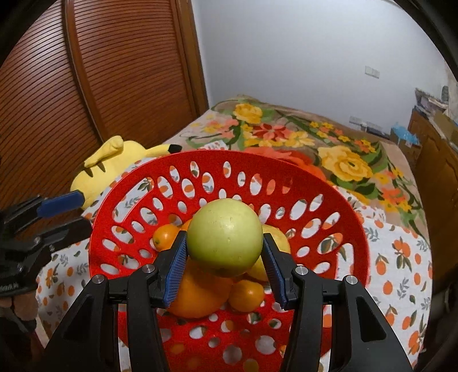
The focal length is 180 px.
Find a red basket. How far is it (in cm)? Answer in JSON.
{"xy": [229, 340], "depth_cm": 11.0}
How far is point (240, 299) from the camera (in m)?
0.145
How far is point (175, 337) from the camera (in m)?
0.109
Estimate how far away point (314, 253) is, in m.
0.146
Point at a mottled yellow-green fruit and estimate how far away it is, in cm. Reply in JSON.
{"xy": [256, 271], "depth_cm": 15.4}
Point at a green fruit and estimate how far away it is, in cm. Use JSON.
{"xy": [225, 231], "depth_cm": 9.8}
